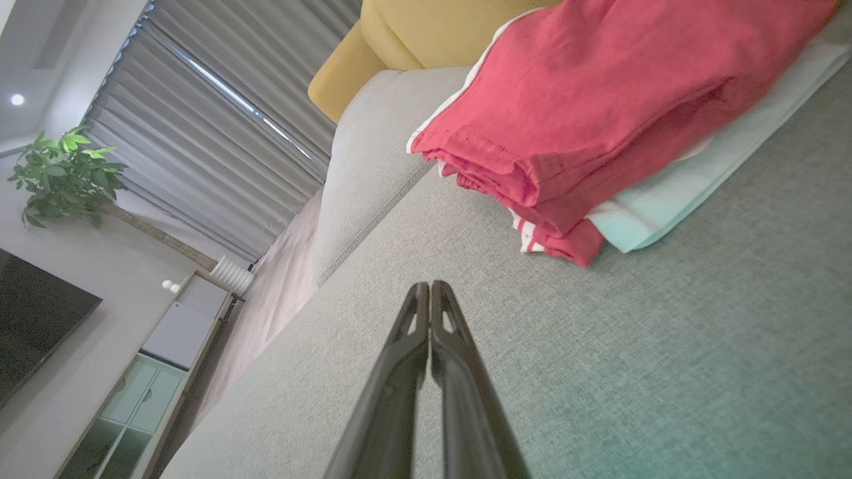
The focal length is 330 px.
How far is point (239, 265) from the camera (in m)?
3.290
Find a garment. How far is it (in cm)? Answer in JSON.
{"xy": [599, 112], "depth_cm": 13.9}
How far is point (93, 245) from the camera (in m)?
2.550
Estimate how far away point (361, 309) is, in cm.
28.9
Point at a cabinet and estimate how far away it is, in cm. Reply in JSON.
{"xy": [166, 353], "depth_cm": 209.8}
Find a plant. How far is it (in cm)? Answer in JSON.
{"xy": [64, 173], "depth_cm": 235.2}
